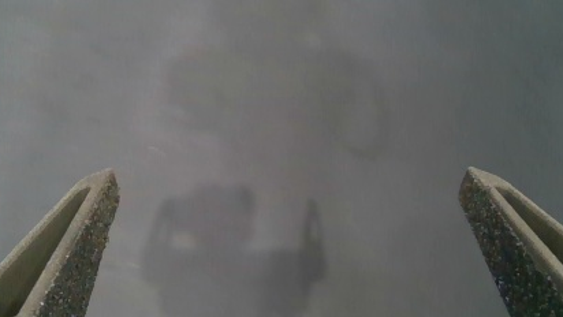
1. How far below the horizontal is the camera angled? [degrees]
62°
